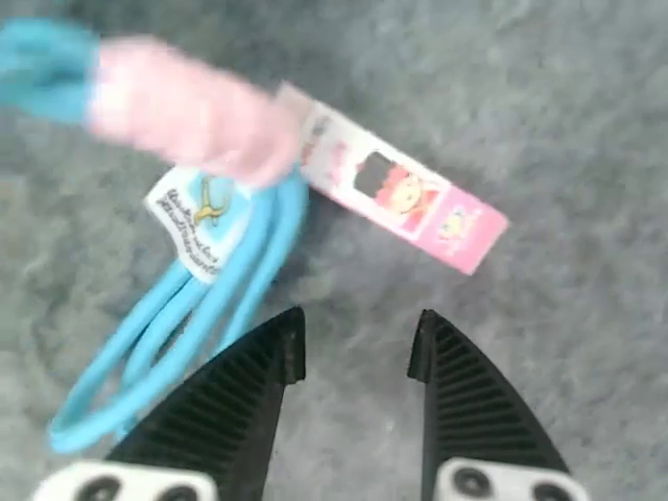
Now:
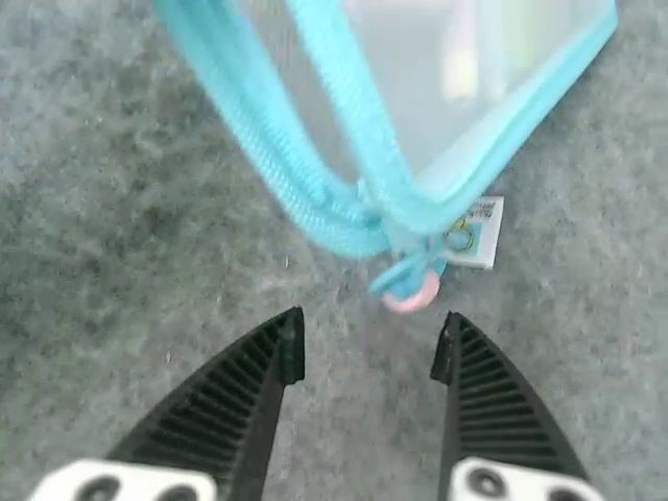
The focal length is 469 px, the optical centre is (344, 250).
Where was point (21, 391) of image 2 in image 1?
out of view
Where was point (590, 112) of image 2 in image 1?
[519, 151]
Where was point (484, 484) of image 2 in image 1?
on the gripper
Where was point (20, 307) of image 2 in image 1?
out of view
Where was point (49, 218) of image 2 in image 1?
out of view
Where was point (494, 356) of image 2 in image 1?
on the gripper
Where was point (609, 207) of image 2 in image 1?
[517, 312]
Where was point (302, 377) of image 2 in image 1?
on the gripper
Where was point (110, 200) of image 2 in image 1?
out of view
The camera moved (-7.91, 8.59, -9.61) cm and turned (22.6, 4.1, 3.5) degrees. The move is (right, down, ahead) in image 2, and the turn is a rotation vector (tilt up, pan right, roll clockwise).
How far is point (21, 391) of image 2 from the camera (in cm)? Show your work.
Same point in image 1: out of view, so can't triangulate
Depth by eye ≈ 17.1 cm
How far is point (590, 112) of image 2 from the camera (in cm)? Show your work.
Same point in image 1: (519, 151)
Lens distortion: small
With the camera's turn undone = (519, 151) rotated by (-22.6, -4.1, -3.5) degrees = (480, 329)
Parallax in y = 329 − 112 = 217 px
Pixels from centre = 329 − 250 = 79 px
Depth = (focal length × move down − pixels from centre × move ahead) ÷ parallax = (469 × 8.59 − 79 × (-9.61)) ÷ 217 = (4028.71 − (-759.19)) ÷ 217 = 4787.9 ÷ 217 = 22.1 cm
